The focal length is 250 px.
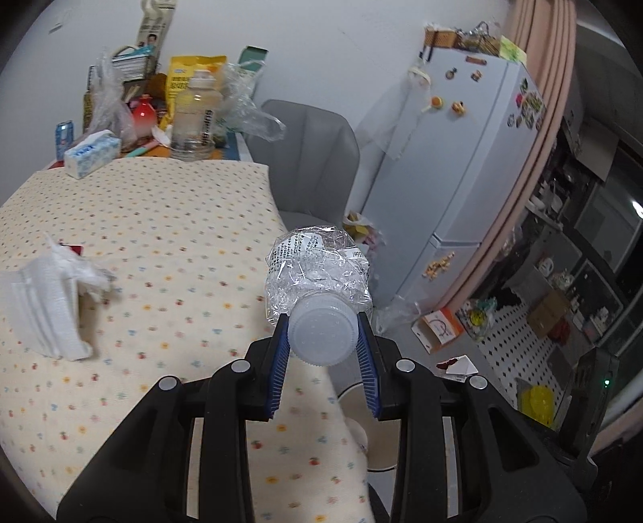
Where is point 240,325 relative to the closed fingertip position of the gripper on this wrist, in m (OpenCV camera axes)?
(-0.080, 0.032, 0.099)

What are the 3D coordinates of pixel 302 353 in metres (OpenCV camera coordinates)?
(-0.009, 0.044, 0.108)

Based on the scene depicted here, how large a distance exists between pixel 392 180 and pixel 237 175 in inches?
34.35

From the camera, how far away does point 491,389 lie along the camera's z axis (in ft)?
0.191

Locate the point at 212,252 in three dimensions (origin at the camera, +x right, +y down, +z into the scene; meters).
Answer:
(-0.139, -0.007, 0.296)

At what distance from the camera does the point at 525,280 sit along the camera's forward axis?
212.0cm

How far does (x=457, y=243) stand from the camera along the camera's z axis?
1.015 m

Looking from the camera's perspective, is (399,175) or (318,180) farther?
(399,175)

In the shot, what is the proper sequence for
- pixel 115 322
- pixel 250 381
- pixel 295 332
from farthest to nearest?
pixel 115 322 > pixel 295 332 > pixel 250 381

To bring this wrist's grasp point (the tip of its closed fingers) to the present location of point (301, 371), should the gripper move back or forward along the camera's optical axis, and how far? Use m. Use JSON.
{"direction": "forward", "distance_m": 0.081}

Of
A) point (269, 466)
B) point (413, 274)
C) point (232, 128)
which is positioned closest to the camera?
point (269, 466)

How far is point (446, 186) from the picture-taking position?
886mm

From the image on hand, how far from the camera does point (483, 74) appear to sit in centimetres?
61.0

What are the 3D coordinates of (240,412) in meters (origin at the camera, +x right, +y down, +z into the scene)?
(-0.023, 0.045, 0.059)

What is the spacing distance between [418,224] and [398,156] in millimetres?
323

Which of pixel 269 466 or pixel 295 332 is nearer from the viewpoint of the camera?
pixel 295 332

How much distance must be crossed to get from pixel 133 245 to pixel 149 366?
6.89 inches

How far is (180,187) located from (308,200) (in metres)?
0.702

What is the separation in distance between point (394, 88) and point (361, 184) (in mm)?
560

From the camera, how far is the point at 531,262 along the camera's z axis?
6.356ft

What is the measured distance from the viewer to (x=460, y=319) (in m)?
1.478

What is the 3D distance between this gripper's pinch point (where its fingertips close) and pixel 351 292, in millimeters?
26

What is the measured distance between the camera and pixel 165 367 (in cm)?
16.8

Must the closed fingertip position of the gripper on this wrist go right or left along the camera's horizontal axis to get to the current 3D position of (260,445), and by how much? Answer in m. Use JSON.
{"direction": "left", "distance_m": 0.047}

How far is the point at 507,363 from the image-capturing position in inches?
50.44

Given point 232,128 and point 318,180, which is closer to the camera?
point 232,128

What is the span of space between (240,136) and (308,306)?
87.6cm
